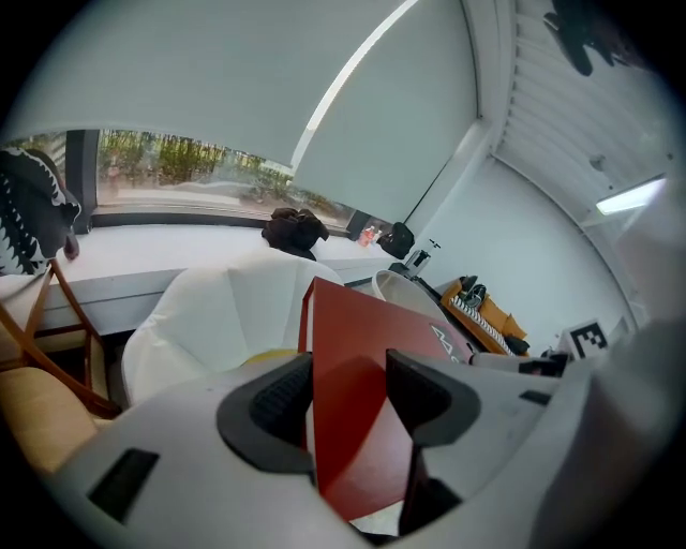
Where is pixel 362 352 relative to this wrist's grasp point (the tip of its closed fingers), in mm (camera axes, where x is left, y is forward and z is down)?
(-4, -8, 1)

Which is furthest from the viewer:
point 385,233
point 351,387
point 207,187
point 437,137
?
point 385,233

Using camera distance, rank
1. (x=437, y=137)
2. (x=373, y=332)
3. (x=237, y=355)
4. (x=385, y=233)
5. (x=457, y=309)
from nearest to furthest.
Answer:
(x=373, y=332)
(x=237, y=355)
(x=437, y=137)
(x=385, y=233)
(x=457, y=309)

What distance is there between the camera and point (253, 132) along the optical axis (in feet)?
1.373

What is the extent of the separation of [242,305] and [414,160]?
5.061 feet

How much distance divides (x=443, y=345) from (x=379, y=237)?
1792 millimetres

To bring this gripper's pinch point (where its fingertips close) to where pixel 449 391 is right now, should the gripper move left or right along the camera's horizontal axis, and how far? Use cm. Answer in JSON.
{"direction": "right", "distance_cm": 3.2}

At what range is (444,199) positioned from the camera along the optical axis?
5.558 feet

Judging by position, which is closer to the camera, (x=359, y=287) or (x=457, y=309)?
(x=359, y=287)

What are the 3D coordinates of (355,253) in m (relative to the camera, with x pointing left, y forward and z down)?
(-0.075, 1.226, -0.139)

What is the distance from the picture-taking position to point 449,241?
2416 millimetres

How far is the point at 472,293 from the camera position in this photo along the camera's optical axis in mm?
1932

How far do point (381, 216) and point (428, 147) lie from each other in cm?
77.0

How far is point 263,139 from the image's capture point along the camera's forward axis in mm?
460

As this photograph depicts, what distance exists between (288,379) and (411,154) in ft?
4.908

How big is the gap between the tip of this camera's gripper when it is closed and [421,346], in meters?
0.058

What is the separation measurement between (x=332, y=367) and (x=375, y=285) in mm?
751

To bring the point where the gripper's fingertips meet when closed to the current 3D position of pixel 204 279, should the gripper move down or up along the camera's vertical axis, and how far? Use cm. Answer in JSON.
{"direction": "up", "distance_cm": 3.1}

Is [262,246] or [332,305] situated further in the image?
[262,246]

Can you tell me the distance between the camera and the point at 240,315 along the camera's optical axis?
1.496ft

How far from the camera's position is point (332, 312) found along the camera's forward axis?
0.369 feet

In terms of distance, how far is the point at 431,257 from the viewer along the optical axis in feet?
8.604

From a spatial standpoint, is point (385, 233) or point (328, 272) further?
point (385, 233)

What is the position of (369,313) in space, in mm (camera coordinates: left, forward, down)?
(-18, 122, 33)

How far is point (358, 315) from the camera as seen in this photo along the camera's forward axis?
118mm

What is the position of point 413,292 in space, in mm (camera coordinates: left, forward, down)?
(-506, 1149, 154)

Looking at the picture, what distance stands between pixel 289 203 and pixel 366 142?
0.574 m
